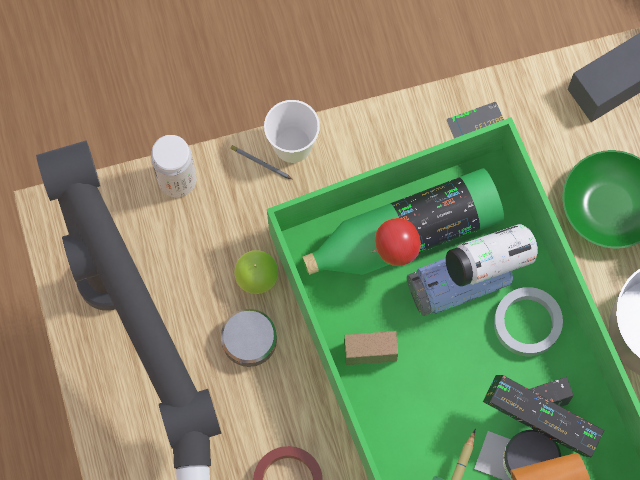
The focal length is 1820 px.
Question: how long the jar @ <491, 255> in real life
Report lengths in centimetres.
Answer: 14

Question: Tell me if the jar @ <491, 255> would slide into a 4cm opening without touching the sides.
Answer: Nope

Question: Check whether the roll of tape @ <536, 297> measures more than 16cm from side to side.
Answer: Nope

